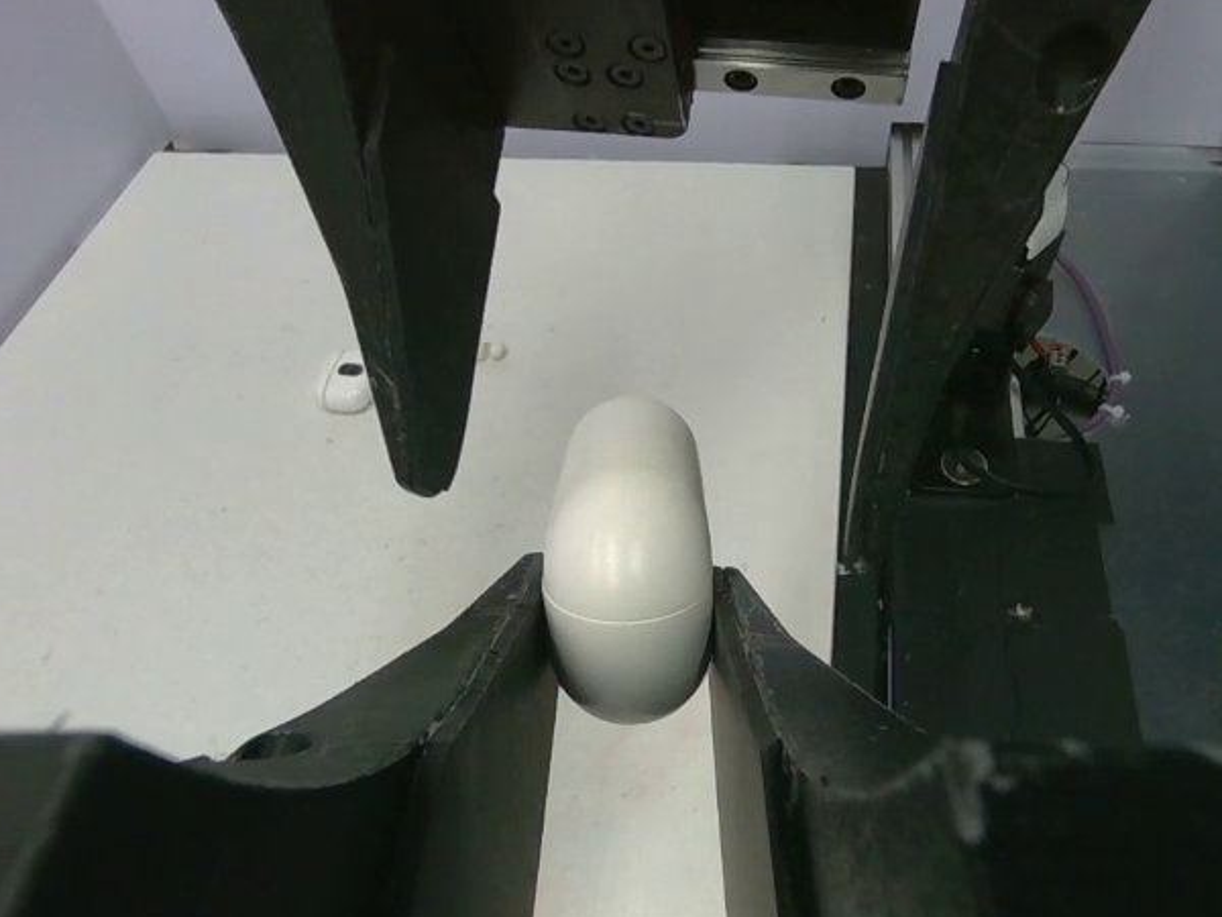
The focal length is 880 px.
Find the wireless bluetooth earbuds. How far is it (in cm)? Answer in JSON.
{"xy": [345, 388], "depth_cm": 65.0}
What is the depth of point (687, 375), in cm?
65.7
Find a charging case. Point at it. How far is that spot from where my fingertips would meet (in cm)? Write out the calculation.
Where the fingertips would meet: pixel (632, 584), depth ≈ 14.9 cm
Charging case: pixel (626, 518), depth ≈ 11.9 cm
Forward = object depth − fingertip depth = 11.9 − 14.9 = -3.0 cm
Right of the fingertips ≈ 0.0 cm
Down from the fingertips ≈ -1.2 cm
Distance = √(forward² + right² + down²) = √((-3.0)² + 0.0² + (-1.2)²) = 3.2 cm
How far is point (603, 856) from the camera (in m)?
0.465
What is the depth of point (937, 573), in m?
0.544
